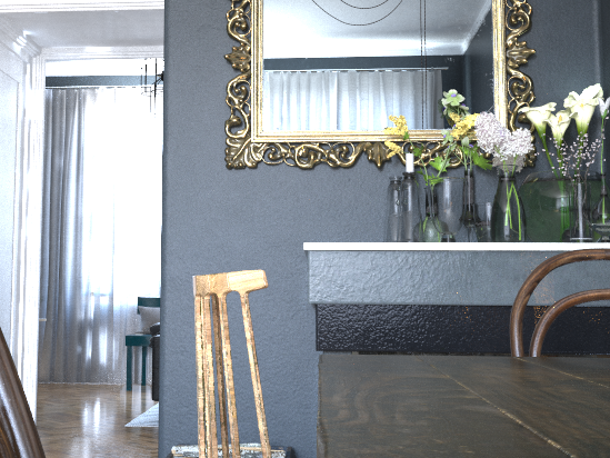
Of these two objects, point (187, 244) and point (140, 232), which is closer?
point (187, 244)

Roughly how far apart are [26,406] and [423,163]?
2.71 meters

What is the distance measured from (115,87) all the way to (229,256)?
20.3 ft

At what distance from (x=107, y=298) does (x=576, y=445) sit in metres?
8.67

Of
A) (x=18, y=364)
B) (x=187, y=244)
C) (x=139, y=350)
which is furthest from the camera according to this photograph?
(x=139, y=350)

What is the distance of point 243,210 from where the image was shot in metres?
3.40

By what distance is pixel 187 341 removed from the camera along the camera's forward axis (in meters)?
3.37

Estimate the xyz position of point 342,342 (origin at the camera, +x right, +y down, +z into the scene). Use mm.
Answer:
(103, 316, 2779)

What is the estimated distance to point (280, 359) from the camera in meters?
3.36

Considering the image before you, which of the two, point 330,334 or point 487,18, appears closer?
point 330,334

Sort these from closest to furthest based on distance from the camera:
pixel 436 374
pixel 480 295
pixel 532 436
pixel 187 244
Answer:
pixel 532 436, pixel 436 374, pixel 480 295, pixel 187 244

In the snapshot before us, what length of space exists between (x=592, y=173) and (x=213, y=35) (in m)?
1.35

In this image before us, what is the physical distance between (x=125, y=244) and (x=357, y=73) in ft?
19.7

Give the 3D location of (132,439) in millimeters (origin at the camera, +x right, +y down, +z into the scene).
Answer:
(-982, 1198, 5606)

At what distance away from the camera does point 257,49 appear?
11.2ft

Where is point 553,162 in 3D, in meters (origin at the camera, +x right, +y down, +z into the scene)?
(0.83, -0.22, 3.39)

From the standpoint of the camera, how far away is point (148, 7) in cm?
460

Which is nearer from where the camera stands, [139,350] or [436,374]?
[436,374]

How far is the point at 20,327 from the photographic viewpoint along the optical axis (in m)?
5.37

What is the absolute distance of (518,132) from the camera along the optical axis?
9.88 feet

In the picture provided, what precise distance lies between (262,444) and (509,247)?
1831mm

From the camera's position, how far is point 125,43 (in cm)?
547

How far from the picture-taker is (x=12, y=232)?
5.26 m
